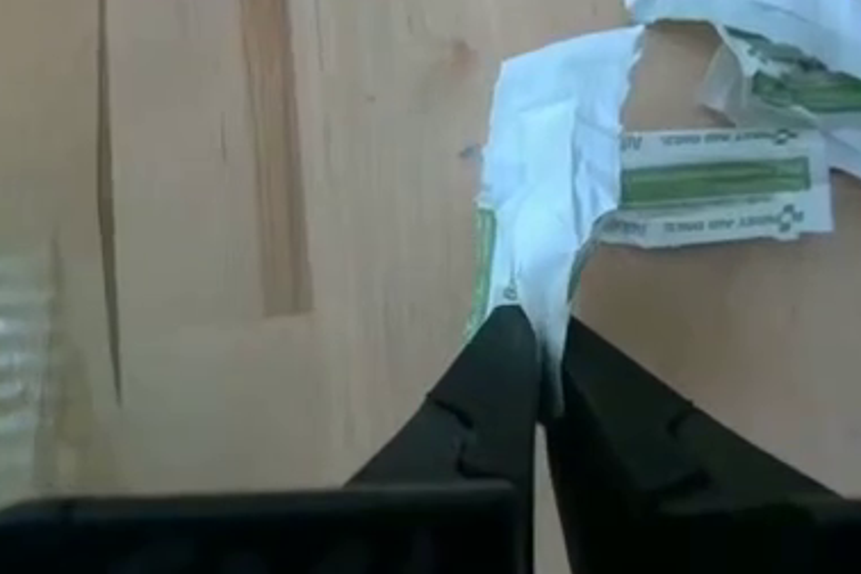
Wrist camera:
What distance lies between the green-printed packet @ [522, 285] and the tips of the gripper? approx. 0.9 centimeters
